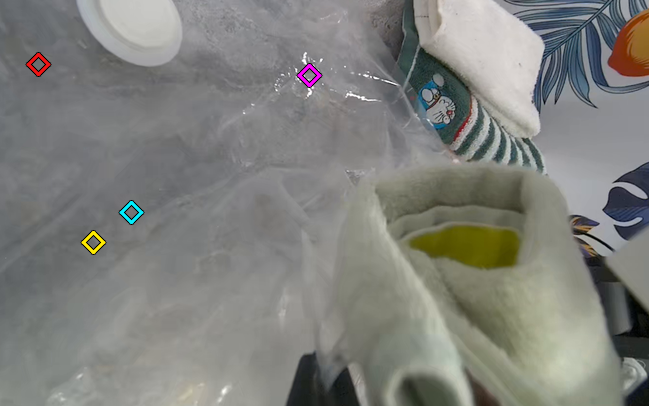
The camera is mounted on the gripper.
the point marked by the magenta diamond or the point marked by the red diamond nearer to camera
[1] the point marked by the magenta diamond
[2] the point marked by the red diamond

[2] the point marked by the red diamond

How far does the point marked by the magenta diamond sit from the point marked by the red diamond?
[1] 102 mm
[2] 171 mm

[2] 171 mm

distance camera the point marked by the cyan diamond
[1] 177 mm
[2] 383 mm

[1] 177 mm

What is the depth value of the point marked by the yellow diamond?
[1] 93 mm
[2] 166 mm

[2] 166 mm

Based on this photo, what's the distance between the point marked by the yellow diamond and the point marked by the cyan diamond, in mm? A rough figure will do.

22 mm.

